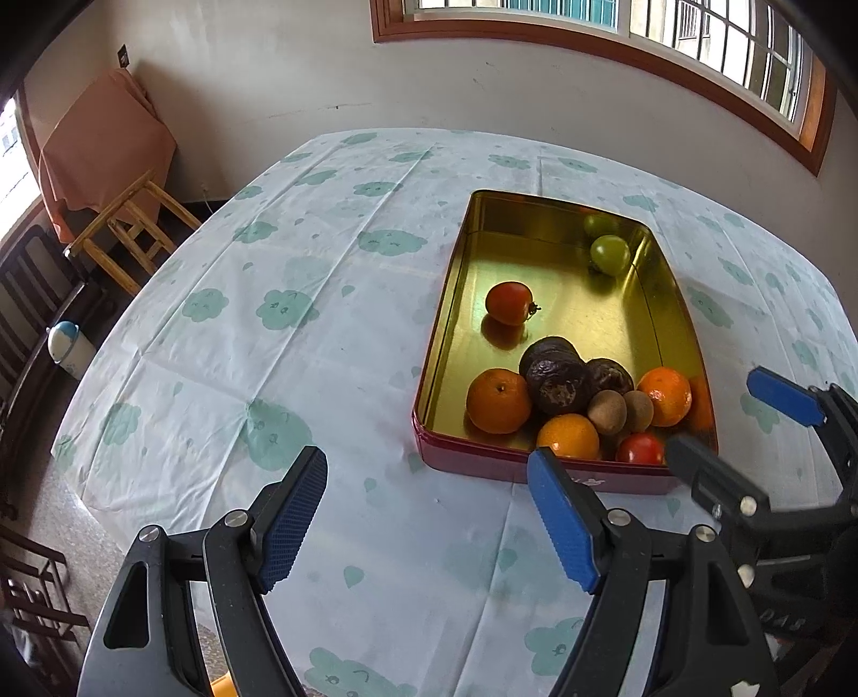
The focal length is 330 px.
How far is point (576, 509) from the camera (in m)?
0.075
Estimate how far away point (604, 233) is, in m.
0.260
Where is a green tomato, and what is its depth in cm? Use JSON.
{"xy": [609, 252], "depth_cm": 24.7}
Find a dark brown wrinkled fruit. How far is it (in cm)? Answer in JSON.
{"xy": [558, 378], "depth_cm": 16.2}
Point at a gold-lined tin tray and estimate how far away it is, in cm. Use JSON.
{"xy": [633, 318], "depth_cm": 23.5}
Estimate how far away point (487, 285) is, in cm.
25.7
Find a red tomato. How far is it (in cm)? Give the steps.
Pixel: (510, 303)
Opposite edges: (492, 318), (528, 287)
Apparent size = sqrt((528 - 492)**2 + (318 - 287)**2) = 48 px
Real size ~ 3.3 cm
Depth = focal length * real size / apparent size = 330 * 3.3 / 48 = 22.7 cm
